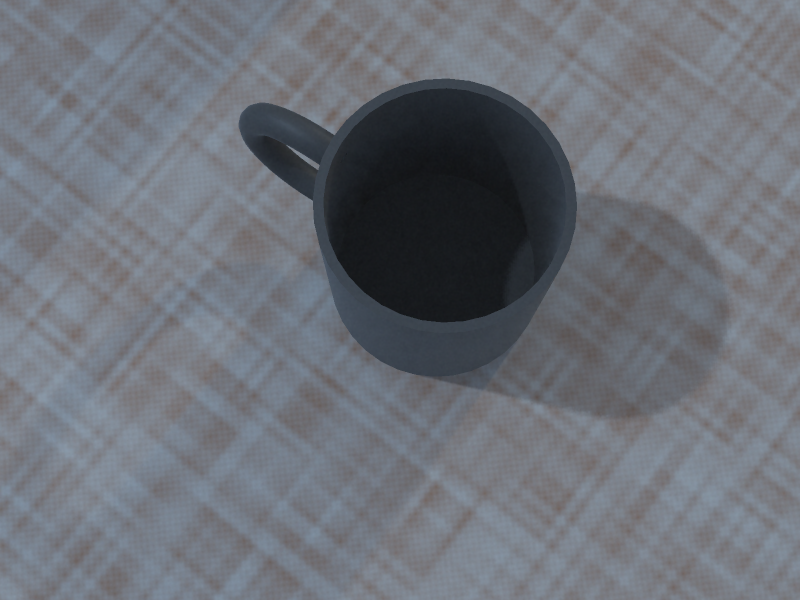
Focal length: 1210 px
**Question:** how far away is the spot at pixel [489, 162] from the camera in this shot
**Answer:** 0.402 meters

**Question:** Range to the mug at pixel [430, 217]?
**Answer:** 0.427 meters

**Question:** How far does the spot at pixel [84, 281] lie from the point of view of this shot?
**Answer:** 0.426 meters

